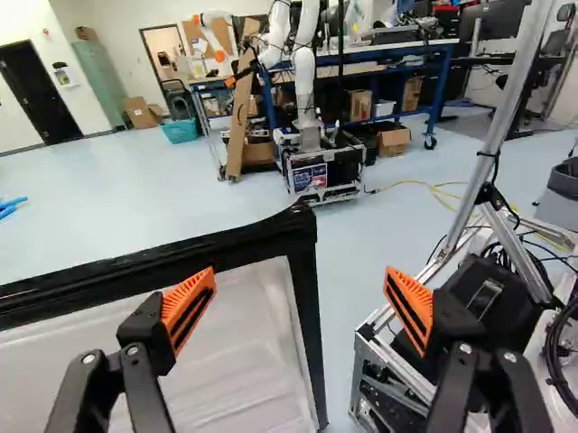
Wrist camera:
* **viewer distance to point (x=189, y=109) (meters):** 4.00
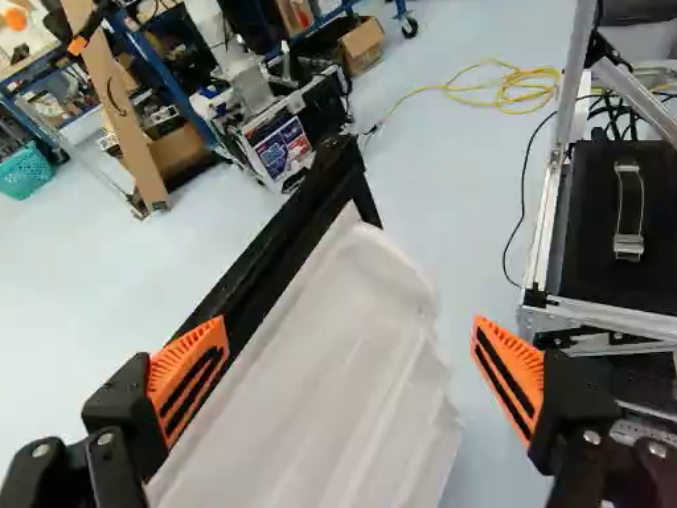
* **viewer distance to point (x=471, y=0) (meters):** 2.50
